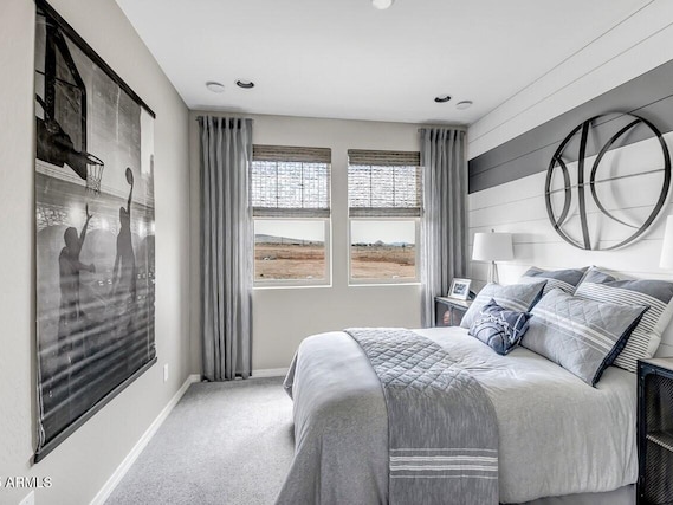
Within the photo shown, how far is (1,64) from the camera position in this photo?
1.23 metres

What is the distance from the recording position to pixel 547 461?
1524 mm

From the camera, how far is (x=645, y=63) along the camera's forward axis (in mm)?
2003

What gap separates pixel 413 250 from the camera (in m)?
4.10

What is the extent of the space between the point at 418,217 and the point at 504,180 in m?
1.00

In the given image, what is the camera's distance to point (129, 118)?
2171 mm

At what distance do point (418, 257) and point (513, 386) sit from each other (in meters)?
2.50

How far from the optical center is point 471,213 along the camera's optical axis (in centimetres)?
392

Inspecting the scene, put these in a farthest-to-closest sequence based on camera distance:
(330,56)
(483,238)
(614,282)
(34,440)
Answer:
(483,238) → (330,56) → (614,282) → (34,440)

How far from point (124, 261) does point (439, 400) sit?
1.86m

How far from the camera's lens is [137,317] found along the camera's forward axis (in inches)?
89.6

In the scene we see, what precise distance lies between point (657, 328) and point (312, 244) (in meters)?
2.91

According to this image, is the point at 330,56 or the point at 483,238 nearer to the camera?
the point at 330,56

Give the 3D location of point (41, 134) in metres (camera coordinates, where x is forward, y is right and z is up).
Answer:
(1.43, -1.15, 0.46)

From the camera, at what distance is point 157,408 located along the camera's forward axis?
8.86 ft

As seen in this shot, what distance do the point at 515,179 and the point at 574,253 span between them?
3.12ft

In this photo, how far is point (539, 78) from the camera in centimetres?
287

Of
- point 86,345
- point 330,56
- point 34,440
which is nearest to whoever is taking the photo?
point 34,440

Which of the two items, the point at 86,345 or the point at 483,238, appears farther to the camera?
the point at 483,238

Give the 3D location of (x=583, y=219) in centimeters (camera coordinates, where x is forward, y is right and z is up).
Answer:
(241, 171, 23)

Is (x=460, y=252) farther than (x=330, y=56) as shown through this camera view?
Yes

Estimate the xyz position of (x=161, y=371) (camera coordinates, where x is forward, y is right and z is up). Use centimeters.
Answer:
(276, -134, -91)

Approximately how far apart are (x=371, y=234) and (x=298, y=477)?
285 centimetres
